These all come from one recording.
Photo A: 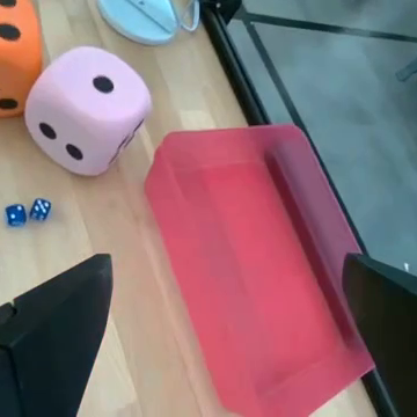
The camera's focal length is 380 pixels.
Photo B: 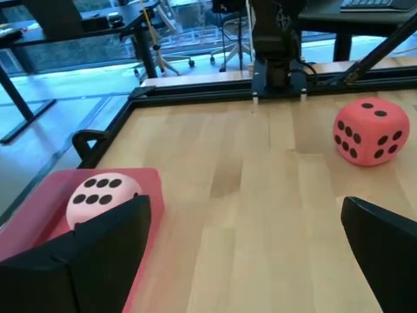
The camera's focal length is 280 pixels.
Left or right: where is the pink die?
right
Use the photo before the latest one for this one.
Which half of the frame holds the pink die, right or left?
left
